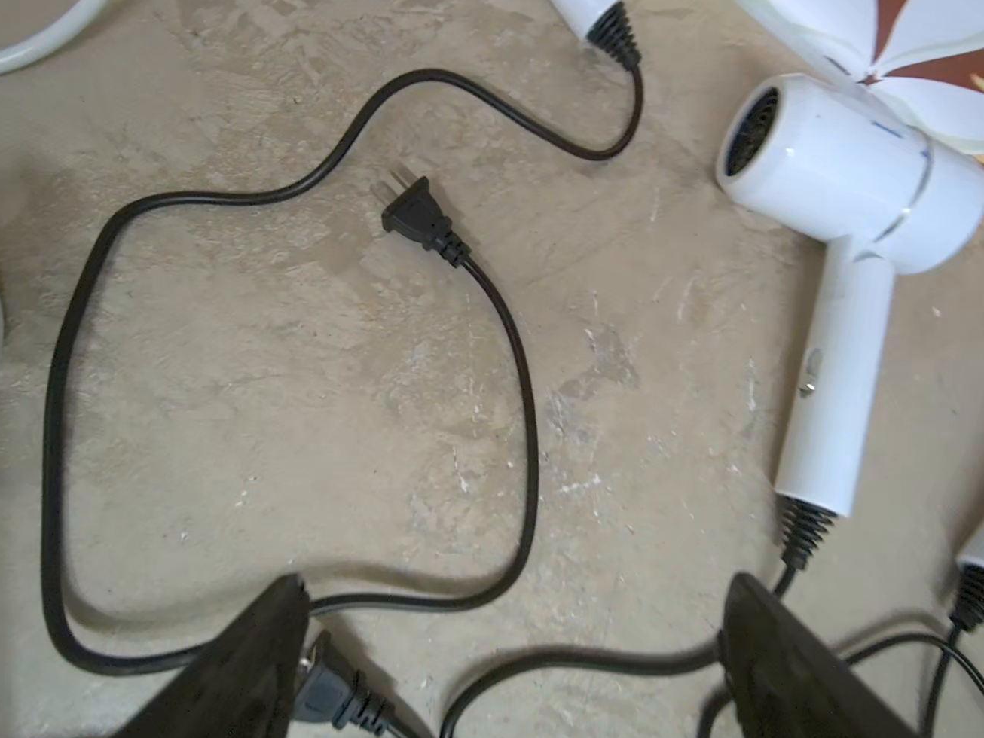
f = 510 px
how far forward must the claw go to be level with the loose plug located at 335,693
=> 4.5 centimeters
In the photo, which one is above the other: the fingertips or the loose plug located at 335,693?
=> the fingertips
